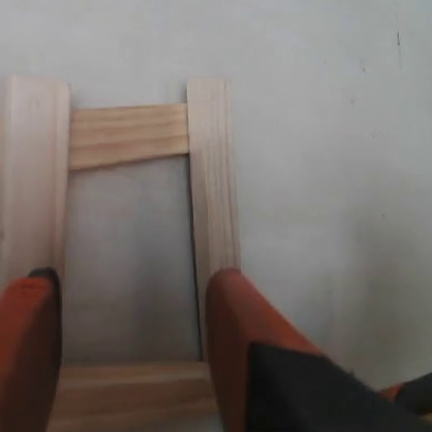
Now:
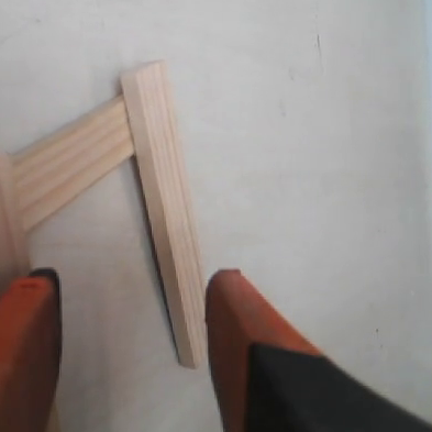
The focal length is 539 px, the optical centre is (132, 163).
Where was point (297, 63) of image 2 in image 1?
[370, 57]
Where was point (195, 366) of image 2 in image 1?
hidden
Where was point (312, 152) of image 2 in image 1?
[389, 150]
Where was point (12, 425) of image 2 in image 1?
on the gripper
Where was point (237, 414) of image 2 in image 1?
on the gripper
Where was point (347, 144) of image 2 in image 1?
out of view
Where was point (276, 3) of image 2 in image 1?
out of view
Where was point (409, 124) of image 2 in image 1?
out of view
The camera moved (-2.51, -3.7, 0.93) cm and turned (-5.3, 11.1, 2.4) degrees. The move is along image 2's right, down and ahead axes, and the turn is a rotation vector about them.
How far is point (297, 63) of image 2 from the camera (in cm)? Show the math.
Match in image 1: (370, 57)
Lens distortion: small
Corrected for the turn = (370, 57) rotated by (5.3, -11.1, -2.4) degrees = (252, 5)
Shift in y = 5 - 63 = -58 px
Pixels from centre = 5 - 163 = -158 px
Depth = (focal length · move down - pixels from centre · move ahead) / shift = (539 · (-3.7) - (-158) · 0.93) / (-58) = (-1994.3 - (-146.94)) / (-58) = -1847.36 / (-58) = 31.9 cm
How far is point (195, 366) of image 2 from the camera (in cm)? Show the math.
Match in image 1: hidden, so can't triangulate
Depth ≈ 19.3 cm
